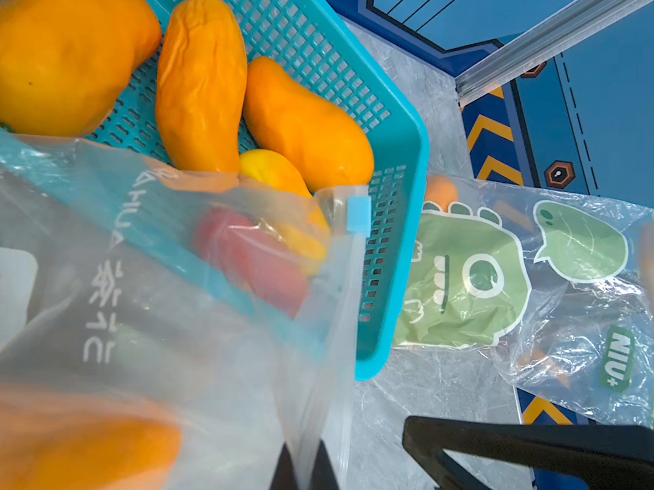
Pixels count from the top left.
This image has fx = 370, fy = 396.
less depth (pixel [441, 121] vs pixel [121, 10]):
pixel [121, 10]
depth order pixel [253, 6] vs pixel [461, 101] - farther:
pixel [461, 101]
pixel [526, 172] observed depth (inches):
27.6
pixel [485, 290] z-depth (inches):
15.6
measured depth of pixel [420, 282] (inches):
15.6
